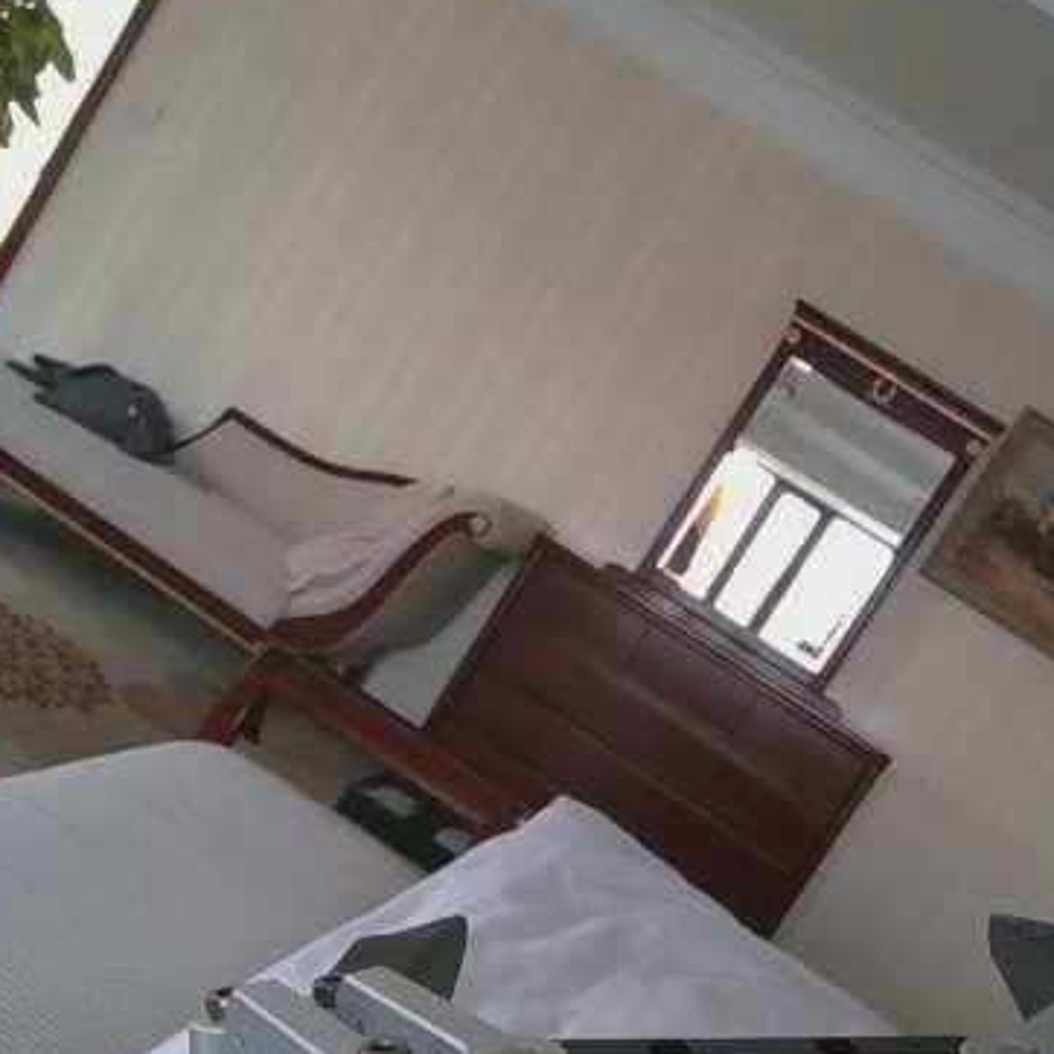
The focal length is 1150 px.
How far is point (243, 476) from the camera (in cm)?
363.9
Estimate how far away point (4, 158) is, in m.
4.642
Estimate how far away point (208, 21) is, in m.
3.684
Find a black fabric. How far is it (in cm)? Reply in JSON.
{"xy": [97, 397], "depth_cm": 344.3}
